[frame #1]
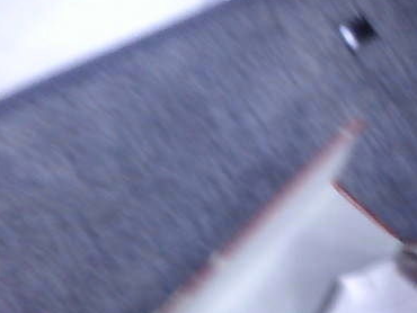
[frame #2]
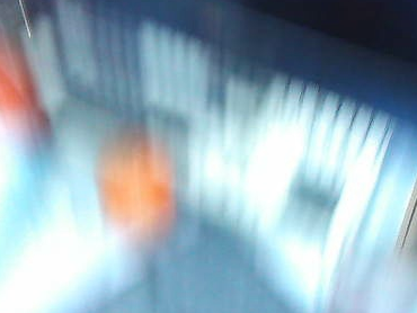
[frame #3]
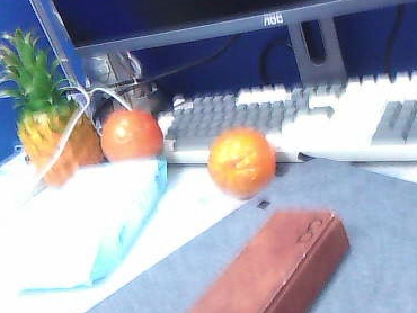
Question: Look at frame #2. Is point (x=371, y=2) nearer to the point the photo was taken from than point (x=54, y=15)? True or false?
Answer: true

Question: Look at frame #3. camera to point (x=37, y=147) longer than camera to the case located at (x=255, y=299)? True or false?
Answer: true

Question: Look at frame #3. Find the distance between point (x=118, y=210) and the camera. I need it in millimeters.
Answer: about 568 mm

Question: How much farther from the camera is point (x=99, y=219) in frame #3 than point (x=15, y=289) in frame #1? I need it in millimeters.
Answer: 393 mm

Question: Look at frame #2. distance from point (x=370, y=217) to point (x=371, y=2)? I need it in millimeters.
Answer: about 246 mm

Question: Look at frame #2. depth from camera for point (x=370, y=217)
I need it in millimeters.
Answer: about 532 mm

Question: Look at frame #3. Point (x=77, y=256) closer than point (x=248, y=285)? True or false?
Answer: false

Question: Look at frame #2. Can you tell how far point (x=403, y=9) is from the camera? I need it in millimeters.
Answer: about 364 mm

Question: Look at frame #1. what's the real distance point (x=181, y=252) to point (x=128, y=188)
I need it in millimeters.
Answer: about 27 mm

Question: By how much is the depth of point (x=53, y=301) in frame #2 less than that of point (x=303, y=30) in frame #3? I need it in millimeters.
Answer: 138 mm

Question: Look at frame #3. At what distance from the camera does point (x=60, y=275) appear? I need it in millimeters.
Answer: about 519 mm

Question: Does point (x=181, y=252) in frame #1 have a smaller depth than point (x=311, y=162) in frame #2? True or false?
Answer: true

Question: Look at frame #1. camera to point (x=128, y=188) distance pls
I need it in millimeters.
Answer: about 173 mm

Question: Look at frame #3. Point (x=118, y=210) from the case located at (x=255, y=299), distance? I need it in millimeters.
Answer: about 276 mm

